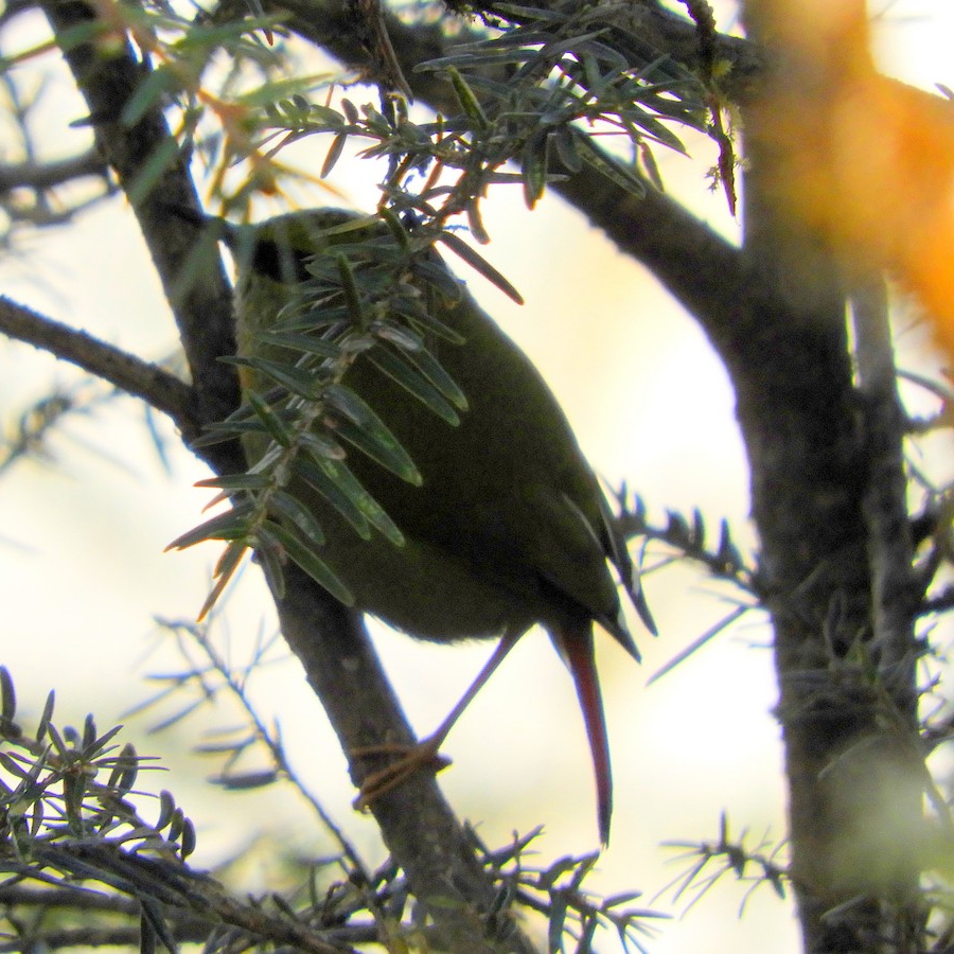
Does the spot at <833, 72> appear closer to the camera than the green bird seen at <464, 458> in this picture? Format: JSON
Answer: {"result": true}
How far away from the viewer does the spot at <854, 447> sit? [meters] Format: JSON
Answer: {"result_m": 0.262}
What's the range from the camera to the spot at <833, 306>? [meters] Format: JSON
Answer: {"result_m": 0.266}
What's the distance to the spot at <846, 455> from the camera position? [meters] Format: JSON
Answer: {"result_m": 0.262}
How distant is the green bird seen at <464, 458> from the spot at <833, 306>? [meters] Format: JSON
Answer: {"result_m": 0.062}
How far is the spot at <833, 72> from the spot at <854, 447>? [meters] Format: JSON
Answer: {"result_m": 0.050}
